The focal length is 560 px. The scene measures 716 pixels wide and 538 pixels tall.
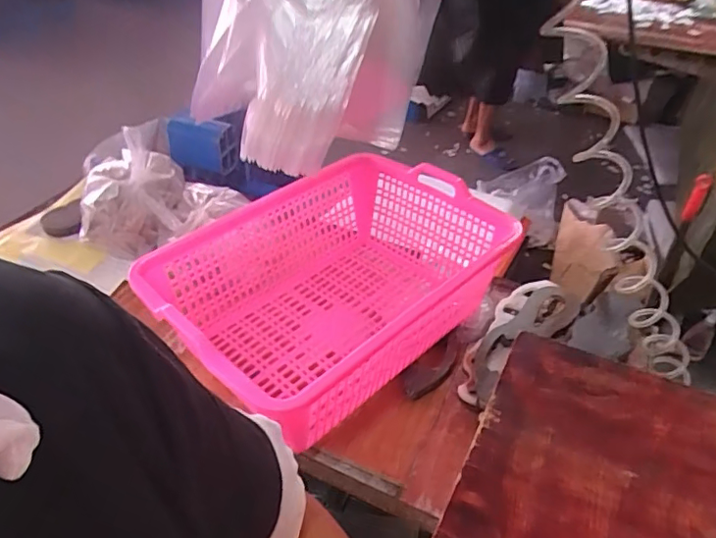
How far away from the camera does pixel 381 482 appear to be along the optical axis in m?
0.755

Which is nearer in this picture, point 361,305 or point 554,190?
point 361,305

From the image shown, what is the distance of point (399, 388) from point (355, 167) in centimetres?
42.2

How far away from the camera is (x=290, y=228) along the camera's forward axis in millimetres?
990

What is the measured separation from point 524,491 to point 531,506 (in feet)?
0.047

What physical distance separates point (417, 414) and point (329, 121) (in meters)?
0.445

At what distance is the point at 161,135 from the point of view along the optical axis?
1603 millimetres

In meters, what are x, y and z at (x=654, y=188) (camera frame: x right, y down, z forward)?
(1.344, -0.362, 2.523)

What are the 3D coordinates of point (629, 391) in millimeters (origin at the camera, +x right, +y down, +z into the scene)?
(296, 133, 607)

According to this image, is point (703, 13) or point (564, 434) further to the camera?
point (703, 13)

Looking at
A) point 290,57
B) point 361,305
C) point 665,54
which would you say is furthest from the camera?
point 665,54

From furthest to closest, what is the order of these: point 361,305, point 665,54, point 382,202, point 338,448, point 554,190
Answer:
point 554,190
point 665,54
point 382,202
point 361,305
point 338,448

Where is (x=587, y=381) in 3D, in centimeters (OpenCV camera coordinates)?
(25.7, 12.6, 62.5)

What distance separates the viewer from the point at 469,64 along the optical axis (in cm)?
74.2

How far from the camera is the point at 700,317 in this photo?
1.783 meters

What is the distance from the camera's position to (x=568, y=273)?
6.605 ft

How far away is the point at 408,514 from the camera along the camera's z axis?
705 millimetres

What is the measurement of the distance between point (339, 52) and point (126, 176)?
554mm

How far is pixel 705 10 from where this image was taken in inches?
68.59

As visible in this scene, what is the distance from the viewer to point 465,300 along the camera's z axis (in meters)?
0.917

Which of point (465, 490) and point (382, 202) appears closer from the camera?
point (465, 490)

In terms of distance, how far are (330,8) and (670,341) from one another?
27.84 inches

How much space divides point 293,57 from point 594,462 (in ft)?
1.828
